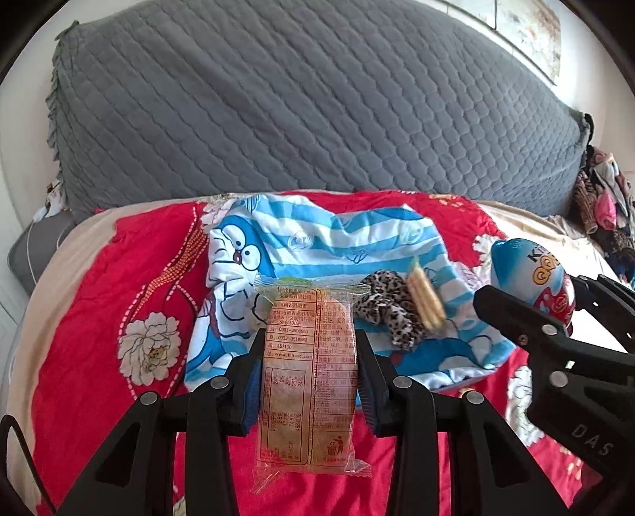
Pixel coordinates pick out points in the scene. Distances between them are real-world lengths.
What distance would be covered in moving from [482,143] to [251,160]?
2.074 feet

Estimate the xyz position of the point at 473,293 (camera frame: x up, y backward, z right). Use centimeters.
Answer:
(-2.5, -24.6, 18.8)

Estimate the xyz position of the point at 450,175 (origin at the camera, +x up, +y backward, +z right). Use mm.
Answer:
(265, -563, 375)

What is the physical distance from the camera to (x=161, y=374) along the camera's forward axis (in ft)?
0.673

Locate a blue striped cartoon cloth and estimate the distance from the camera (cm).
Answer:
(317, 246), 32.4 cm

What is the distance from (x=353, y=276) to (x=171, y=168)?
449 mm

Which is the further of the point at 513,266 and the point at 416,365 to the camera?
the point at 416,365

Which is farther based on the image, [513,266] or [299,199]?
[299,199]

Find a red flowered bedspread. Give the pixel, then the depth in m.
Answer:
[118,286], 0.262 m

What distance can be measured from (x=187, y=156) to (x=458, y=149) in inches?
26.55

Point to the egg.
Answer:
(532, 274)

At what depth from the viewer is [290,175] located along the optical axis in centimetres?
51.2

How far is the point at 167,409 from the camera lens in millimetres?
64

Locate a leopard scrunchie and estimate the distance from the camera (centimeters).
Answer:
[389,306], 24.9 centimeters

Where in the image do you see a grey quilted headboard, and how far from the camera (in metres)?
(297, 99), 0.411 metres

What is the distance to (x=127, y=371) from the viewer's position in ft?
0.640

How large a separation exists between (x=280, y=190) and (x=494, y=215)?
55.7 cm

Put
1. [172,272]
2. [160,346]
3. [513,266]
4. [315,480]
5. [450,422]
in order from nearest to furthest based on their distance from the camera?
[450,422]
[513,266]
[315,480]
[160,346]
[172,272]

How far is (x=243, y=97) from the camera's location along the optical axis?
38.6 centimetres

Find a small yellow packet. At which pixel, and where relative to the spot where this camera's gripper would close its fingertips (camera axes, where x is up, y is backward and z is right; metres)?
(426,298), offset (0.006, -0.118, 0.124)

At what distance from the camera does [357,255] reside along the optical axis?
0.323 metres

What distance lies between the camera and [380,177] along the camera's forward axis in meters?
0.543

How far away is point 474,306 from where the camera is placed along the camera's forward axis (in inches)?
4.15
